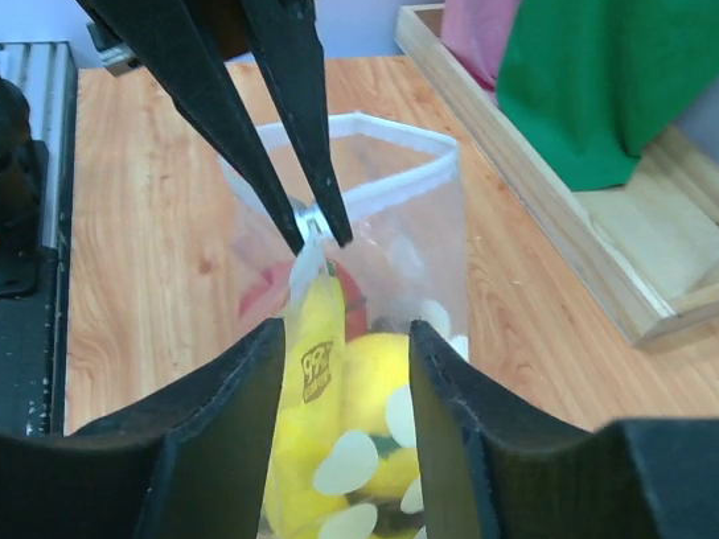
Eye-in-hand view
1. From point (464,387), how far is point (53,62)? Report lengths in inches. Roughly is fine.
About 29 inches.
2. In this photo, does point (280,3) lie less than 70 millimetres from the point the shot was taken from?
Nope.
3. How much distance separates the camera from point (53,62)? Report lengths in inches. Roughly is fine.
The camera is 25 inches from point (53,62).
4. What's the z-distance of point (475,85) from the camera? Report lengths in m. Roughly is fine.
Depth: 0.64 metres.
